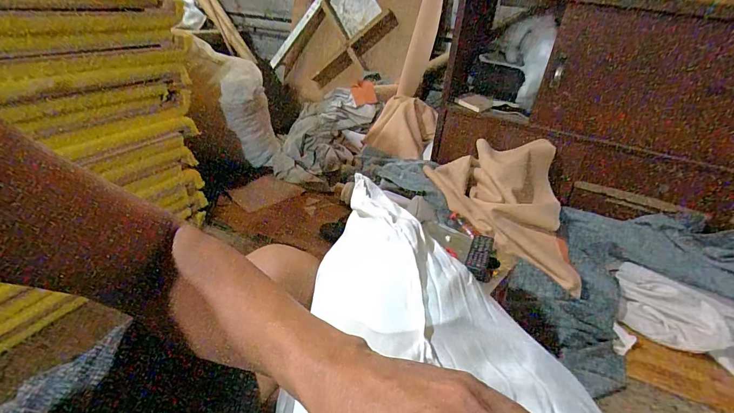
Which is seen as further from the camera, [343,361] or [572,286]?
[572,286]

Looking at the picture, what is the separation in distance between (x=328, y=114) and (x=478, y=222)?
81.5 centimetres

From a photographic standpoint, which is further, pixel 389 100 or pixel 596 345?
pixel 389 100

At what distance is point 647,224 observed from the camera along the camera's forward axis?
3.657 ft

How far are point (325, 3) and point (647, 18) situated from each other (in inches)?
51.22

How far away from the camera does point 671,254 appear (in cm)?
107.2

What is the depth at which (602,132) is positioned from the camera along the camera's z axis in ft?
3.750

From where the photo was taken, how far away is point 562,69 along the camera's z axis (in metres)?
1.118

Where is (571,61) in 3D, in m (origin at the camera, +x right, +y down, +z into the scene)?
(0.592, -0.420, 1.099)

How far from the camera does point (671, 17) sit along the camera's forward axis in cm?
91.7

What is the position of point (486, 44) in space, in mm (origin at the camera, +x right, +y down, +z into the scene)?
(413, -558, 1308)

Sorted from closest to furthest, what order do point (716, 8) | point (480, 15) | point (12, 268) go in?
point (12, 268) < point (716, 8) < point (480, 15)

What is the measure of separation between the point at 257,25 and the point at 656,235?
1.896 metres

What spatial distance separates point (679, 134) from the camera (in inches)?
41.61

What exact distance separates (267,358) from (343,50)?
1.758 m

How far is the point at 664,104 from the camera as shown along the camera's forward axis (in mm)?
1043

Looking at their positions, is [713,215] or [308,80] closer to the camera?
[713,215]

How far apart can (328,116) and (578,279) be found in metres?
1.087

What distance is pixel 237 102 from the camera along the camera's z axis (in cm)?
128.5

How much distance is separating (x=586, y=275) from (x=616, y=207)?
29.1 cm

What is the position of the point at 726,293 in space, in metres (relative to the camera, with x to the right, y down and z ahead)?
(0.953, 0.231, 1.005)

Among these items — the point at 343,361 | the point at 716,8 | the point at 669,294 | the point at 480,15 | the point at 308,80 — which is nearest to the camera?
the point at 343,361

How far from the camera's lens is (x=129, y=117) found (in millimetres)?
927
